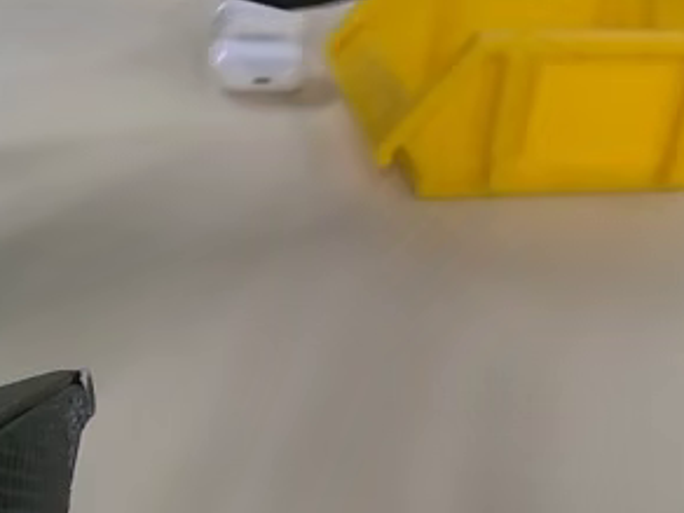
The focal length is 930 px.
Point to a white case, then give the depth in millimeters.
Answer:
(254,48), 491 millimeters

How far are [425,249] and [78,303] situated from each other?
0.137m

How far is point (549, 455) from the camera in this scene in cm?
28.1

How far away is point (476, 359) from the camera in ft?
1.050

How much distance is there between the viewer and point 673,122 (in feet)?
1.370

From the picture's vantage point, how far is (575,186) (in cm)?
42.5

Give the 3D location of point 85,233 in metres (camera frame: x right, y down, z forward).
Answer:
(-0.101, -0.009, 0.370)

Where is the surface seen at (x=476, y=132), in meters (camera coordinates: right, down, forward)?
(0.057, -0.052, 0.396)

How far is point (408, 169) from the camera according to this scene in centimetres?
43.5

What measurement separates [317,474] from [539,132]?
0.661ft

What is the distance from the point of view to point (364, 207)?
1.325ft

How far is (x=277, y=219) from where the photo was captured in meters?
0.390

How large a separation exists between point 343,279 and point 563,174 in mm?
128

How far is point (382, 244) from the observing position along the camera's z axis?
1.241 ft
